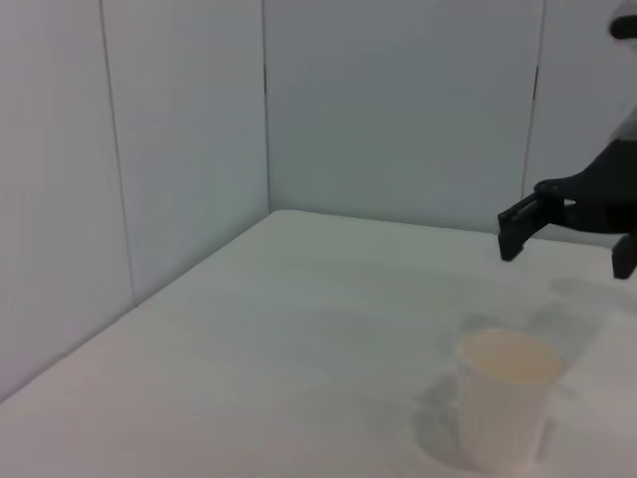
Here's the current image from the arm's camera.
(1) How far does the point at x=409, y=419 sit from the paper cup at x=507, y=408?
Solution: ~0.106 metres
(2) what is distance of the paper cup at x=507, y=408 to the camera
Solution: ~0.393 metres
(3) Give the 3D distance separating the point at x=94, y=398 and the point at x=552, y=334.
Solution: ~0.441 metres
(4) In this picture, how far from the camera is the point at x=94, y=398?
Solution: ~0.501 metres
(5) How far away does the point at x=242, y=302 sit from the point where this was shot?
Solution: ~0.678 metres
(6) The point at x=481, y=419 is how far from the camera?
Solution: ~0.409 metres
